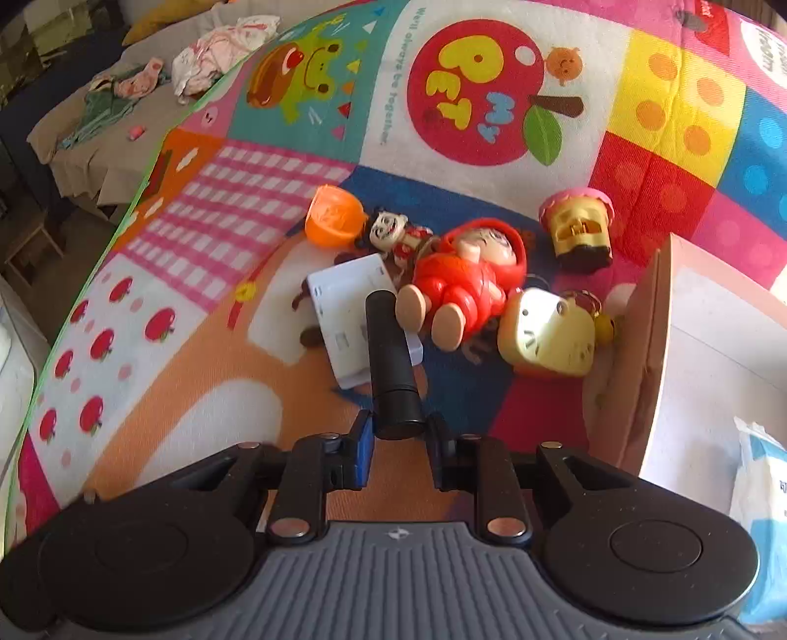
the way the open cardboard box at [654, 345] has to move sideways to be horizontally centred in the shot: left.
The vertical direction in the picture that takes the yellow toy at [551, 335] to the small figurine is up.
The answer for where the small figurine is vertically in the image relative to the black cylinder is up.
